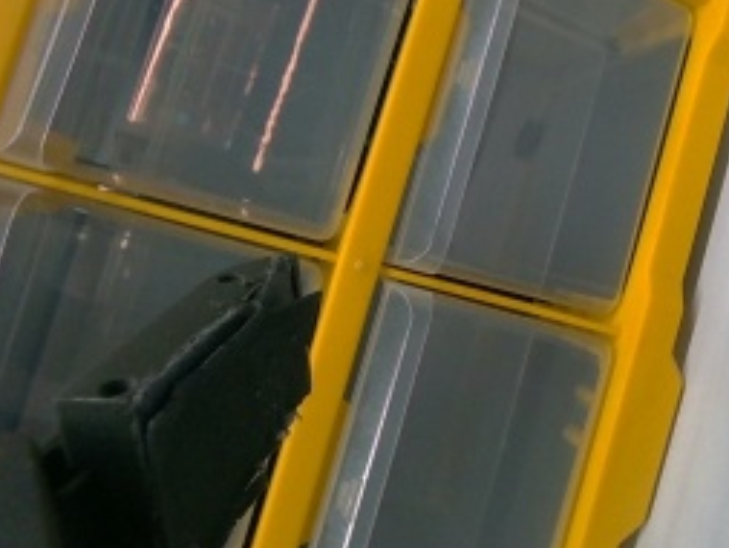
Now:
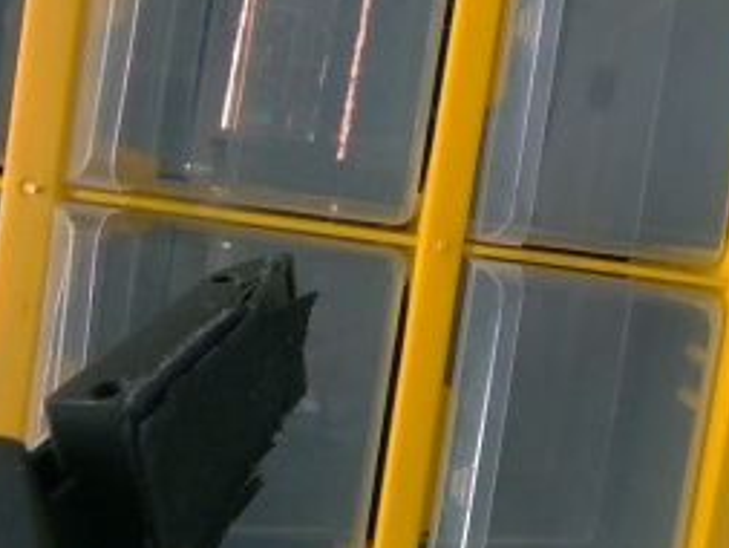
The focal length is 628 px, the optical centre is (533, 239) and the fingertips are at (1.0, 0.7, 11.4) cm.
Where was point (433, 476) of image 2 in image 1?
[320, 488]
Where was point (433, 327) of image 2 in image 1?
[341, 342]
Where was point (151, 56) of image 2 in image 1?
[95, 44]
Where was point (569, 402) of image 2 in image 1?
[461, 428]
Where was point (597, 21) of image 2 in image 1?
[532, 80]
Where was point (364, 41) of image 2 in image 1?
[297, 59]
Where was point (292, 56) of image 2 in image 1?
[220, 59]
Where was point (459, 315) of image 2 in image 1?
[367, 333]
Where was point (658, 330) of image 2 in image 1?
[552, 368]
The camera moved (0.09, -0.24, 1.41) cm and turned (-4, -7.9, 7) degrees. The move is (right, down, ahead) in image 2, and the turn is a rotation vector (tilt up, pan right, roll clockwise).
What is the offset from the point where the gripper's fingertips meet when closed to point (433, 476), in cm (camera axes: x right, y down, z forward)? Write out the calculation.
Match in image 1: (320, 488)
Lens distortion: small
Corrected for the turn = (320, 488) rotated by (4, 7.9, -7) degrees = (444, 449)
Disparity in y = 449 − 476 = -27 px
Pixels from centre = 449 − 239 = 210 px
Depth = (focal length × move down − pixels from centre × move ahead) / disparity = (628 × (-0.24) − 210 × 1.41) / (-27) = (-150.72 − 296.1) / (-27) = -446.82 / (-27) = 16.5 cm
Right of the camera = (x − centre x) × depth / focal length = (433 − 533) × 16.5 / 628 = -2.6 cm
Down from the camera = (y − centre y) × depth / focal length = (476 − 239) × 16.5 / 628 = 6.2 cm
Offset = (right, down, depth) − fingertips = (-2.6, 6.2, 16.5) − (1.0, 0.7, 11.4) = (-3.6, 5.5, 5.1) cm
Between the fingers? no
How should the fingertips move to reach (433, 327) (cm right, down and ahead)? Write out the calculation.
Match in image 1: (341, 342)
Lens distortion: small
Corrected for the turn = (341, 342) rotated by (4, 7.9, -7) degrees = (444, 312)
Disparity in y = 312 − 327 = -15 px
Pixels from centre = 312 − 239 = 73 px
Depth = (focal length × move down − pixels from centre × move ahead) / disparity = (628 × (-0.24) − 73 × 1.41) / (-15) = (-150.72 − 102.93) / (-15) = -253.65 / (-15) = 16.9 cm
Right of the camera = (x − centre x) × depth / focal length = (433 − 533) × 16.9 / 628 = -2.7 cm
Down from the camera = (y − centre y) × depth / focal length = (327 − 239) × 16.9 / 628 = 2.4 cm
Offset = (right, down, depth) − fingertips = (-2.7, 2.4, 16.9) − (1.0, 0.7, 11.4) = (-3.7, 1.7, 5.5) cm
Between the fingers? no
